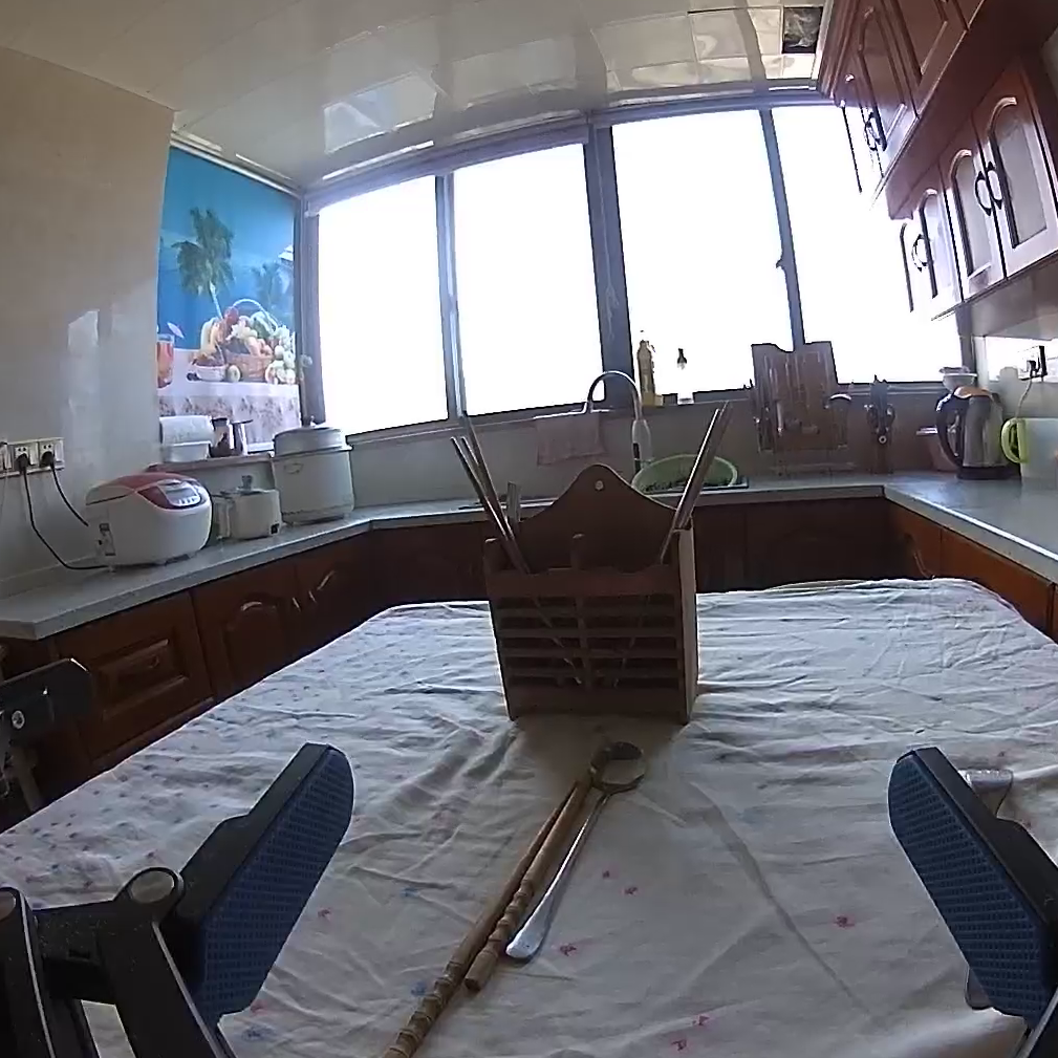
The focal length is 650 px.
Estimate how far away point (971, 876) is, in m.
0.073
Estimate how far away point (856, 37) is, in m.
1.374
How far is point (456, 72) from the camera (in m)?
1.727
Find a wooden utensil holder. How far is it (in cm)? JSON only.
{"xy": [600, 618], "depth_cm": 46.4}
